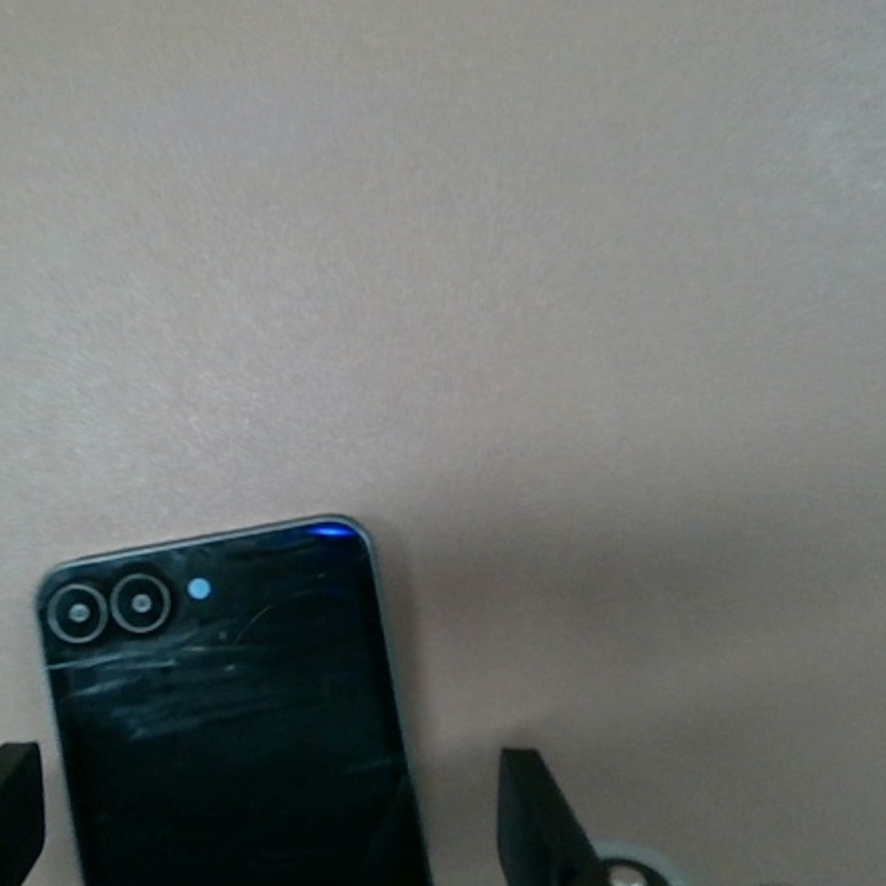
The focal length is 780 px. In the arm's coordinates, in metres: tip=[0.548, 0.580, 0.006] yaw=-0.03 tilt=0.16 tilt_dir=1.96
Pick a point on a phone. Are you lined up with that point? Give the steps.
Phone: at (232, 734)
Going straight down, the gripper lands at: (277, 768)
Error right in the image ≈ -0.009 m
Error up in the image ≈ 0.008 m
Image right, in the arm's axes = (cos(yaw), sin(yaw)) = (cos(-0.03), sin(-0.03)) = (1.000, -0.030)
Image up, in the arm's axes = (-sin(yaw), cos(yaw)) = (0.030, 1.000)
Move = error right × image right + error up × image up = -0.009 × (1.000, -0.030) + 0.008 × (0.030, 1.000) = (-0.009, 0.008) m
Goal = tip + move = (0.548, 0.580) + (-0.009, 0.008) = (0.539, 0.588) m
Length of the move = √((-0.009)² + 0.008²) = 0.012 m
Lined up (within 0.02 m)? 0.012 < 0.02, so yes
